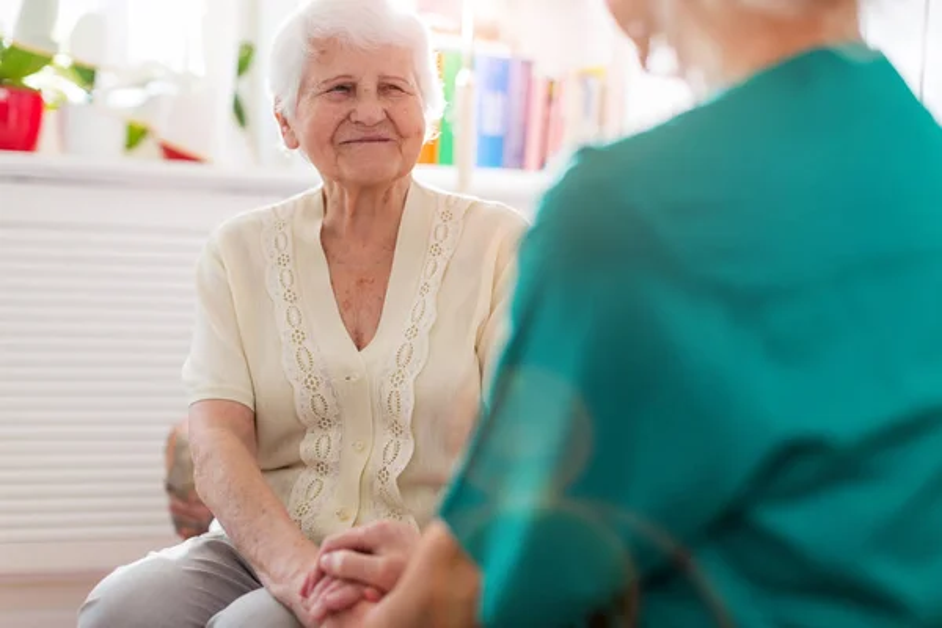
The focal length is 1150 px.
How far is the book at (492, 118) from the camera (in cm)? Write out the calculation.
Endpoints: (492, 55), (492, 167)
Physical size ≈ 25.6 cm
Size in the image = 167 − 55 = 112 px
Distance from the camera = focal length × physical size / size in the image = 1150 × 25.6 / 112 = 262.9 cm
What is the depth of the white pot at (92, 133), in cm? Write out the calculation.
Endpoints: (59, 129), (125, 129)
Physical size ≈ 13.7 cm
Size in the image = 125 − 59 = 66 px
Distance from the camera = focal length × physical size / size in the image = 1150 × 13.7 / 66 = 238.7 cm
